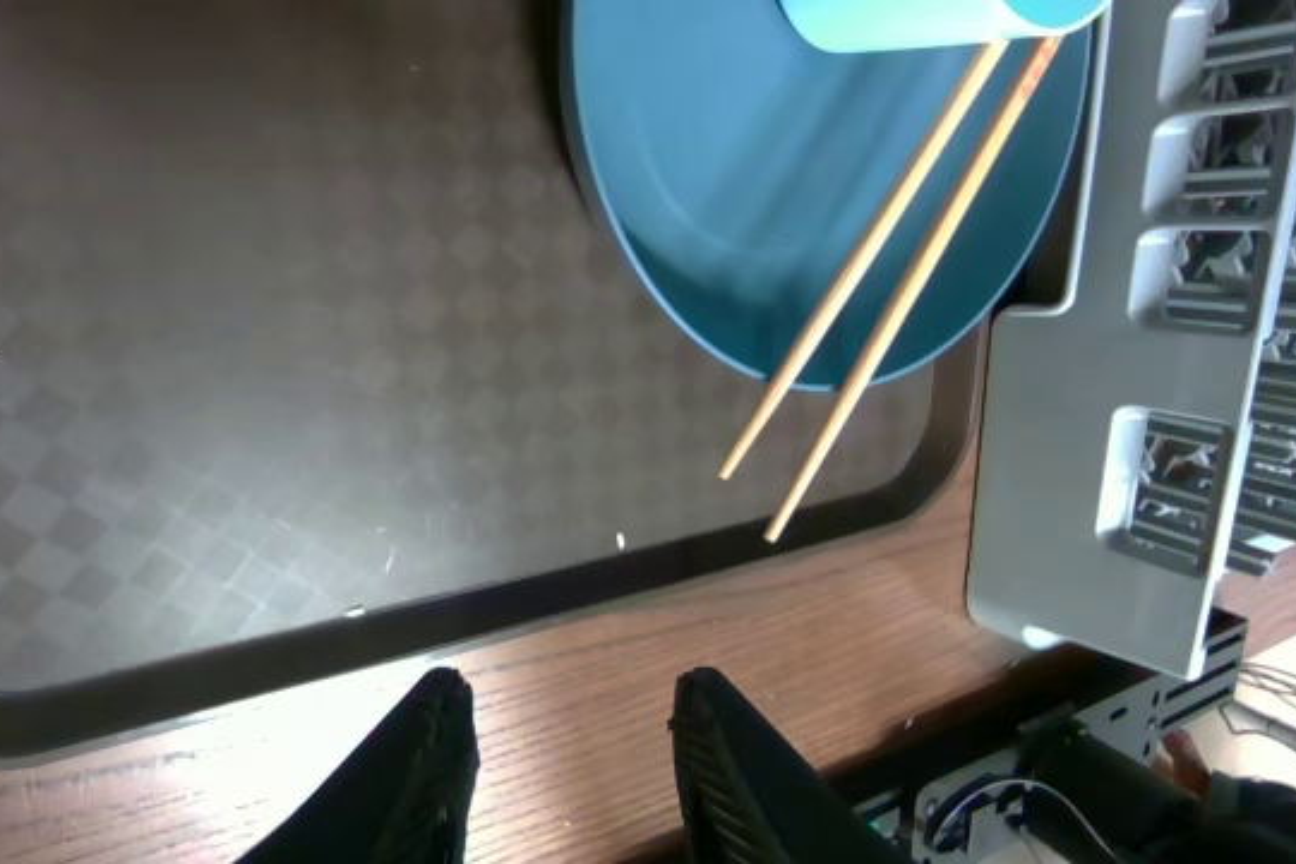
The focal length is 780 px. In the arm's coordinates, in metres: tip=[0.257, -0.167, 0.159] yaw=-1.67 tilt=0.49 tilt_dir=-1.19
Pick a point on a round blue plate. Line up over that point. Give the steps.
Round blue plate: pixel (747, 133)
Going straight down, the gripper lands at: (330, 424)
Error right in the image: about 0.147 m
Error up in the image: about 0.094 m
Image right, in the arm's axes = (cos(yaw), sin(yaw)) = (cos(-1.67), sin(-1.67)) = (-0.099, -0.995)
Image up, in the arm's axes = (-sin(yaw), cos(yaw)) = (0.995, -0.099)
Move = error right * image right + error up * image up = 0.147 * (-0.099, -0.995) + 0.094 * (0.995, -0.099) = (0.079, -0.156) m
Target = tip + move = (0.257, -0.167) + (0.079, -0.156) = (0.336, -0.323) m
Distance to move = sqrt(0.079^2 + (-0.156)^2) = 0.175 m
Lined up before moving (within 0.02 m)? 0.175 >= 0.02, so no
